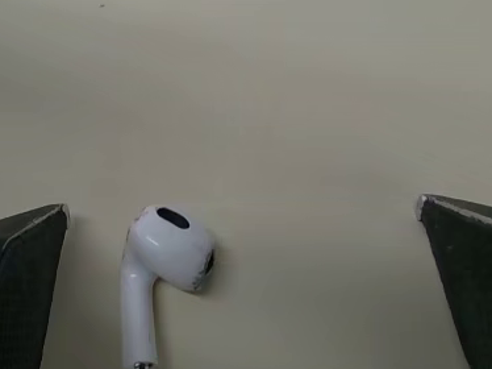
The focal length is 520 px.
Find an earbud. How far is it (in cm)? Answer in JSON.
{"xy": [167, 247], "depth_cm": 9.2}
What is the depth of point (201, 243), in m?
0.093
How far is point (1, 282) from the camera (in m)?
0.069
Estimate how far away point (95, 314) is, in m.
0.095
